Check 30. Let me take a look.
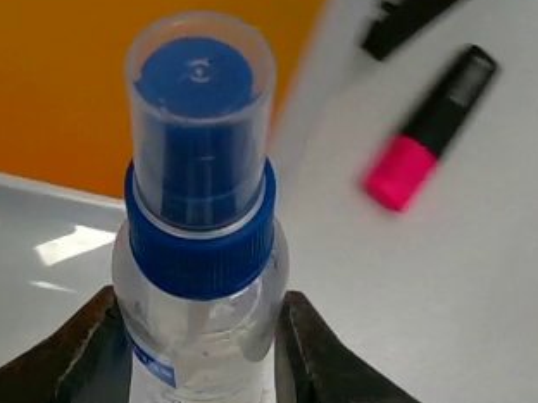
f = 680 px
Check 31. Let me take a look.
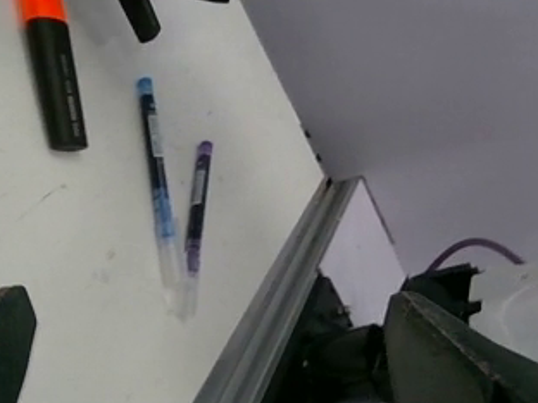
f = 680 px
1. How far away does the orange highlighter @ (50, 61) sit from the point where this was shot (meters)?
0.368 metres.
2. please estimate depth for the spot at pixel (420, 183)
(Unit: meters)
0.754 metres.
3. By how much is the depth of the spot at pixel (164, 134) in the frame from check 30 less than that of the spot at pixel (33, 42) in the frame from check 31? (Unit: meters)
0.291 metres.
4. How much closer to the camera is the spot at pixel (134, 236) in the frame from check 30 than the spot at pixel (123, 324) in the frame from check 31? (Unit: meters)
0.278 metres.
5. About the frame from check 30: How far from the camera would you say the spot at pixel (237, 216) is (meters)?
0.092 metres.
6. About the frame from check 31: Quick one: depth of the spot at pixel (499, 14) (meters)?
0.651 metres.
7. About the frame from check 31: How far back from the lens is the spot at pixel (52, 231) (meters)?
0.350 metres.
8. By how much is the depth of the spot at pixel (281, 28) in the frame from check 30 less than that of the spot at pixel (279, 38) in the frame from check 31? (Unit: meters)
0.472 metres.
